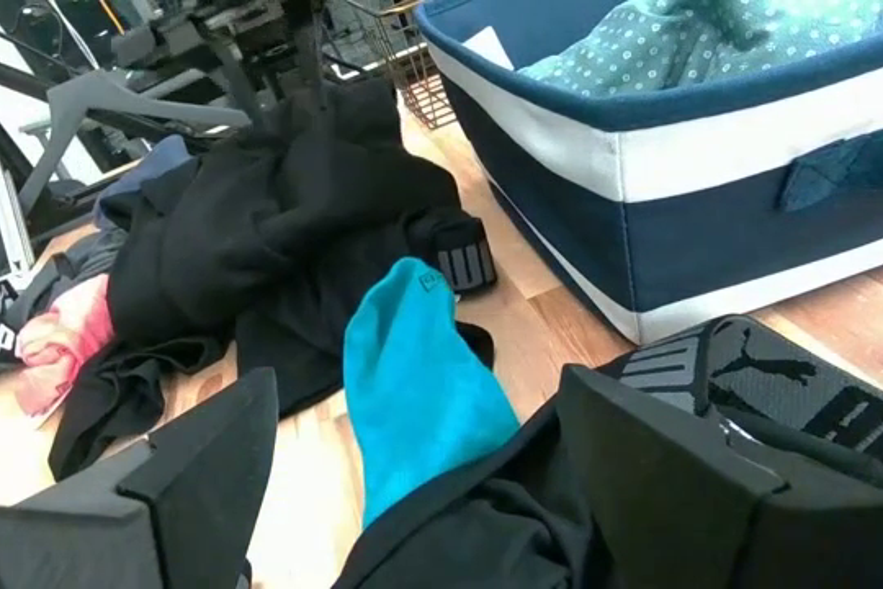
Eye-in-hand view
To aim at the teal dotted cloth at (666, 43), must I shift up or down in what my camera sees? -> Up
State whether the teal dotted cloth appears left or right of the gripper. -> Right
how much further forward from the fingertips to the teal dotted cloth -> About 18 cm
